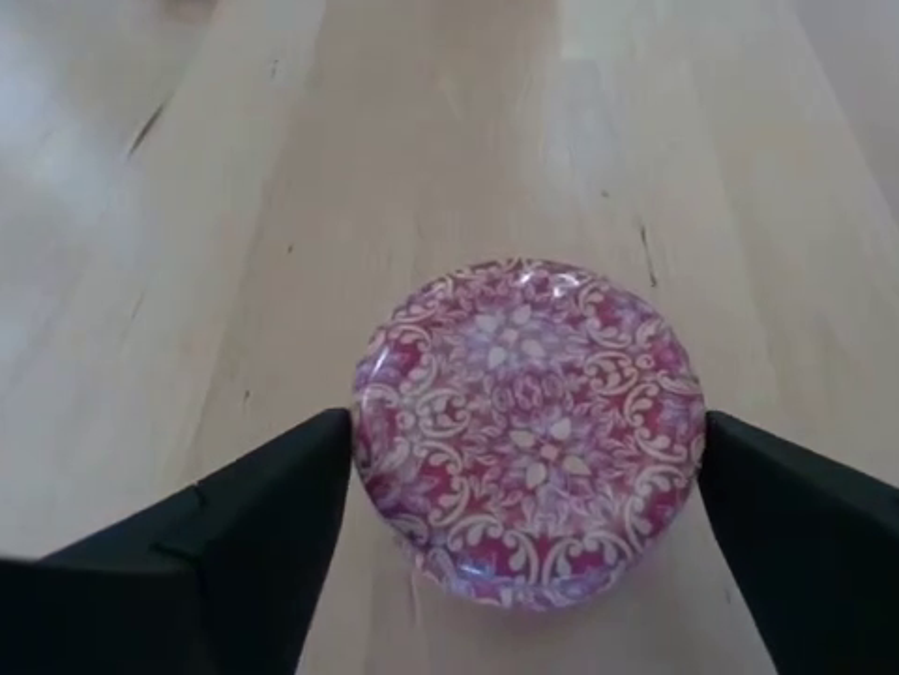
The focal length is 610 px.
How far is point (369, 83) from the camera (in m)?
0.22
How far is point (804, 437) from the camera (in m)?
0.14
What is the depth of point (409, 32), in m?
0.24
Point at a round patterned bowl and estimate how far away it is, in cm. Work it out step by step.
Pixel: (532, 402)
Edges: (403, 305), (645, 548)
Apparent size = √((645 − 403)² + (548 − 305)²) = 343 px
True size ≈ 5.7 cm
Distance from the camera = focal length × true size / apparent size = 610 × 5.7 / 343 = 10.1 cm
